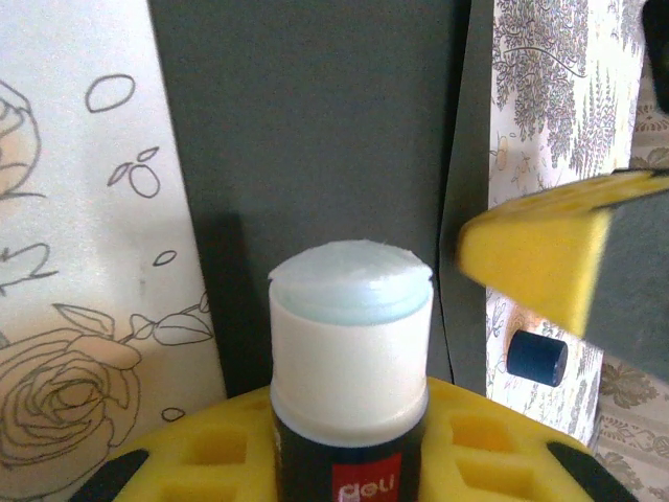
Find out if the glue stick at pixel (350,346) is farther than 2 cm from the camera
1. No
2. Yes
2
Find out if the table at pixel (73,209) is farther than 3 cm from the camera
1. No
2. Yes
2
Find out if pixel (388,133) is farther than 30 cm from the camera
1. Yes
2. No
2
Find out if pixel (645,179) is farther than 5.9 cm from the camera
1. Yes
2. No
1
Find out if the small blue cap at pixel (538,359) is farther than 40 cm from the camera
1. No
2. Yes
1
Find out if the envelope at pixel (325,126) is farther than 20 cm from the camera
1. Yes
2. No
2
